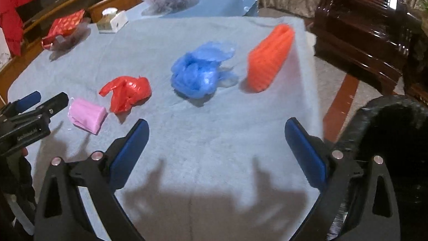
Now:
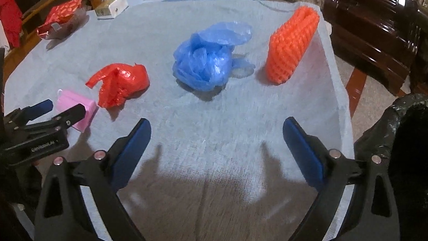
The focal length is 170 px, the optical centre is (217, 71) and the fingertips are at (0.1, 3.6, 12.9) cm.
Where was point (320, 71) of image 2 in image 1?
[294, 79]
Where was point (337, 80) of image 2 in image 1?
[309, 86]
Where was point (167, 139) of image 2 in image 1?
[166, 136]
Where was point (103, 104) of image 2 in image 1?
[114, 110]
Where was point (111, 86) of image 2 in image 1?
[121, 95]
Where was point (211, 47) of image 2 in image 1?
[201, 63]
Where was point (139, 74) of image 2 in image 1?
[143, 85]
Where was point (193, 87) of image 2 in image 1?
[187, 95]
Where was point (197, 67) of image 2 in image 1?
[190, 79]
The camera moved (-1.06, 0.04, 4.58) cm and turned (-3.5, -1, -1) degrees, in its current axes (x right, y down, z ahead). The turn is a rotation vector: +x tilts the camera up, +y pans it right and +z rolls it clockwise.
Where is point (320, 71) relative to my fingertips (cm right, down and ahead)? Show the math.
Same point in image 1: (294, 79)
Lens distortion: too large to triangulate
Depth by eye ≈ 18.3 cm
Right of the camera ≈ 12.9 cm
Down from the camera ≈ 0.0 cm
Offset = (right, down, depth) - fingertips = (12.9, 0.0, 18.3) - (0.1, 3.6, 12.9) = (12.8, -3.6, 5.4) cm
Between the fingers? no
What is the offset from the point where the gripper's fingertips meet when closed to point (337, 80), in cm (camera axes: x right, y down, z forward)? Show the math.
Same point in image 1: (309, 86)
Lens distortion: too large to triangulate
Depth by eye ≈ 16.3 cm
Right of the camera ≈ 14.2 cm
Down from the camera ≈ 1.1 cm
Offset = (right, down, depth) - fingertips = (14.2, 1.1, 16.3) - (0.1, 3.6, 12.9) = (14.1, -2.5, 3.4) cm
Between the fingers? no
